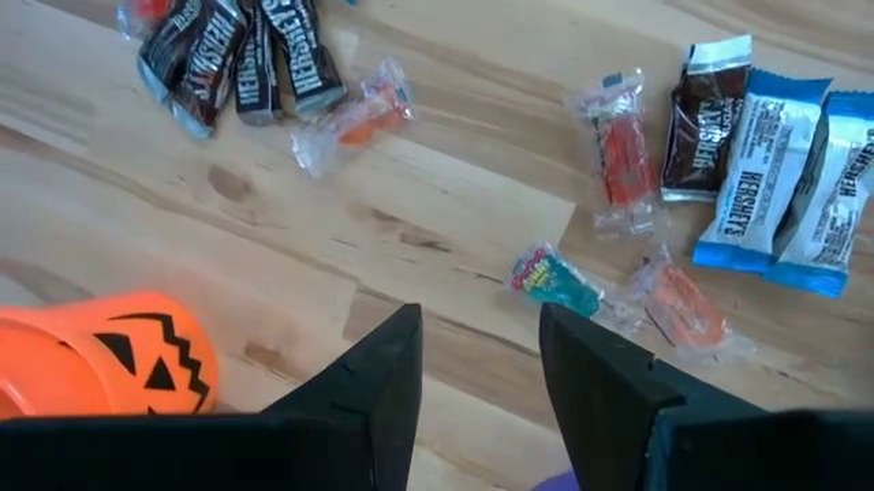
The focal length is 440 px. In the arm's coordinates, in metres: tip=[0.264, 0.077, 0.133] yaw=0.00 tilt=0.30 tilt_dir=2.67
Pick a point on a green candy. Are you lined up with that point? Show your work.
Green candy: at (555, 278)
Going straight down, the gripper lands at: (535, 223)
Offset right in the image ≈ 0.013 m
Offset up in the image ≈ -0.029 m
Image right, in the arm's axes = (cos(yaw), sin(yaw)) = (cos(0.00), sin(0.00)) = (1.000, 0.000)
Image up, in the arm's axes = (-sin(yaw), cos(yaw)) = (0.000, 1.000)
Move = offset right * image right + offset up * image up = 0.013 * (1.000, 0.000) + (-0.029) * (0.000, 1.000) = (0.013, -0.029) m
Goal = tip + move = (0.264, 0.077) + (0.013, -0.029) = (0.277, 0.048) m
Distance to move = sqrt(0.013^2 + (-0.029)^2) = 0.032 m
Lined up (within 0.02 m)? 0.032 >= 0.02, so no
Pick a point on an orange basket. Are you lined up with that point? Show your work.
Orange basket: at (104, 358)
Going straight down, the gripper lands at: (535, 223)
Offset right in the image ≈ -0.215 m
Offset up in the image ≈ -0.069 m
Image right, in the arm's axes = (cos(yaw), sin(yaw)) = (cos(0.00), sin(0.00)) = (1.000, 0.000)
Image up, in the arm's axes = (-sin(yaw), cos(yaw)) = (0.000, 1.000)
Move = offset right * image right + offset up * image up = -0.215 * (1.000, 0.000) + (-0.069) * (0.000, 1.000) = (-0.215, -0.069) m
Goal = tip + move = (0.264, 0.077) + (-0.215, -0.069) = (0.049, 0.008) m
Distance to move = sqrt((-0.215)^2 + (-0.069)^2) = 0.226 m
Lined up (within 0.02 m)? 0.226 >= 0.02, so no
